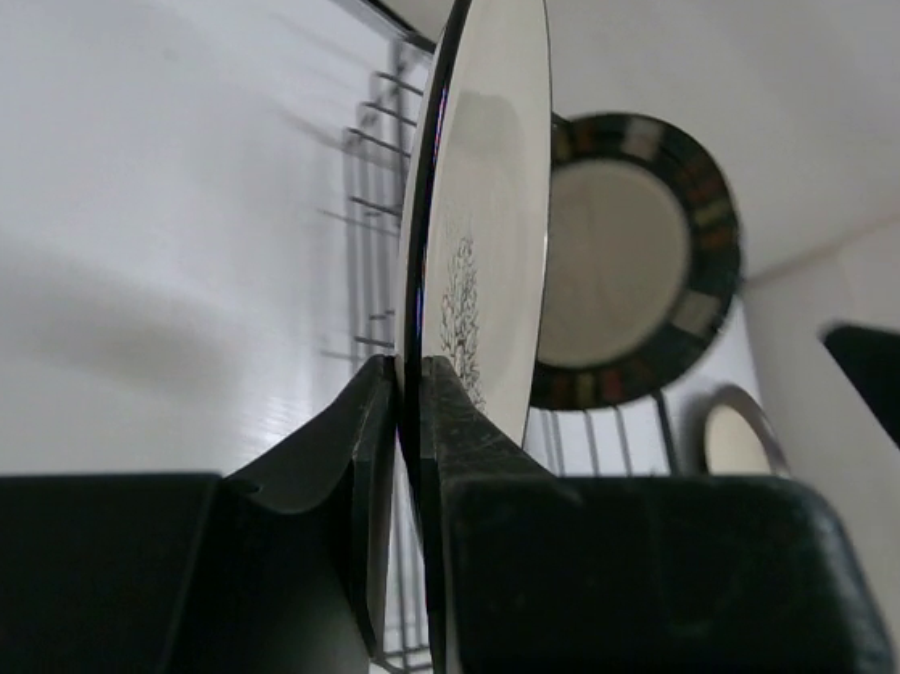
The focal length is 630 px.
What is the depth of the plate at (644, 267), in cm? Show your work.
Actual size: about 19.7 cm
Edges: (631, 399), (654, 117)
Size in pixels = sqrt((654 - 631)^2 + (399 - 117)^2) = 283 px
Depth = focal length * actual size / size in pixels = 630 * 19.7 / 283 = 43.9 cm
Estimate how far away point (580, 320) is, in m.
0.434
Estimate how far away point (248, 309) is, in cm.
39.9
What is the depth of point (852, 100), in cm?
69.8
